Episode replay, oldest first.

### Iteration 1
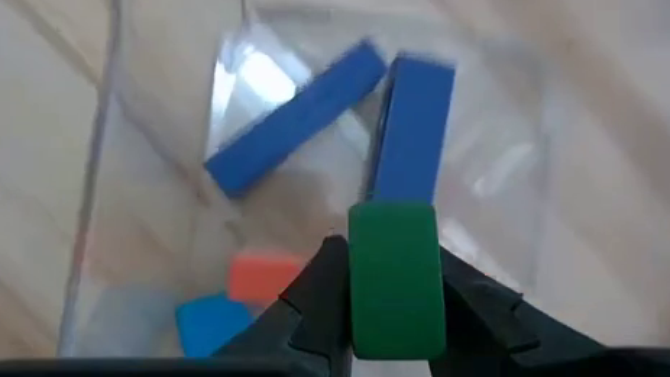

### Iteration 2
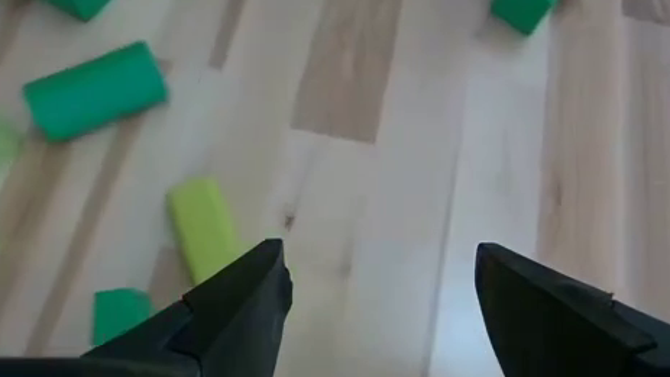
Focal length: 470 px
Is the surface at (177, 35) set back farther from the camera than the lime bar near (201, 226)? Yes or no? Yes.
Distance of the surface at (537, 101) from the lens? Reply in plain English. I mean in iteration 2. From where the picture was taken, the surface at (537, 101) is about 25.5 centimeters away.
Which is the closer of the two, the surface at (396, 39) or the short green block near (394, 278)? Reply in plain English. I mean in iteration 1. From the camera's viewpoint, the closer of the surface at (396, 39) and the short green block near (394, 278) is the short green block near (394, 278).
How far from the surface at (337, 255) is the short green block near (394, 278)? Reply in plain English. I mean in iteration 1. The distance from the short green block near (394, 278) to the surface at (337, 255) is 1.9 centimeters.
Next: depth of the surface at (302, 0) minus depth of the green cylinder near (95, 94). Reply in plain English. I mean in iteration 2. The range offset of the surface at (302, 0) beyond the green cylinder near (95, 94) is 4.9 centimeters.
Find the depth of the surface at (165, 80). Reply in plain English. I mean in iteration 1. The surface at (165, 80) is at a depth of 19.1 centimeters.
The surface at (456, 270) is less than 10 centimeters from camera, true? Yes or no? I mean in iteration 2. No.
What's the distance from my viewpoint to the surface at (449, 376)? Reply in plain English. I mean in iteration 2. The z-distance from the camera to the surface at (449, 376) is 20.8 centimeters.
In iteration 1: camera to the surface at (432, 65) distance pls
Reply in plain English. By my estimate, the surface at (432, 65) is 18.4 centimeters from the camera.
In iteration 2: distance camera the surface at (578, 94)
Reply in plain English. In camera coordinates, the surface at (578, 94) has a depth of 25.7 centimeters.
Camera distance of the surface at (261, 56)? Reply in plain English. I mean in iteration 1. The surface at (261, 56) is at a depth of 19.5 centimeters.
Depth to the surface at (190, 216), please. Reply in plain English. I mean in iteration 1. The camera sees the surface at (190, 216) at a depth of 19.1 centimeters.
